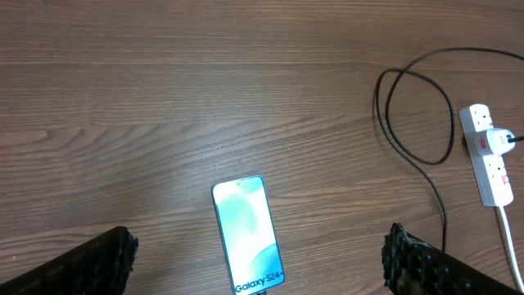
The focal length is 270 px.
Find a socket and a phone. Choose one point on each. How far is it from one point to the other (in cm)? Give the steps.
Socket: pixel (494, 184), depth ≈ 52.0 cm
Phone: pixel (239, 195), depth ≈ 38.0 cm
Offset in the image plane ≈ 49.0 cm
Depth offset = 52.0 - 38.0 = 14.0 cm
Total distance = sqrt(offset in the image plane^2 + depth offset^2) = sqrt(49.0^2 + 14.0^2) = 51.0 cm
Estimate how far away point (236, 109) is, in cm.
41.0
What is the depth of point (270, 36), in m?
0.451
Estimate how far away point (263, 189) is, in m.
0.392
